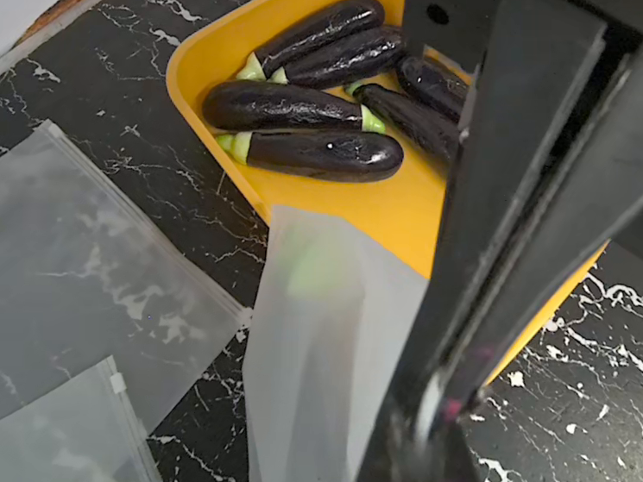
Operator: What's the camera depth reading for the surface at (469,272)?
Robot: Approx. 9.3 cm
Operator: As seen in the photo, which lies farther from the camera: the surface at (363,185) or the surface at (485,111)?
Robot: The surface at (363,185)
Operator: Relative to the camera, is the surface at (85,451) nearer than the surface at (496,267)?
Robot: Nope
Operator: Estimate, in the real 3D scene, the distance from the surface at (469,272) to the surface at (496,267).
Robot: Approx. 0.5 cm
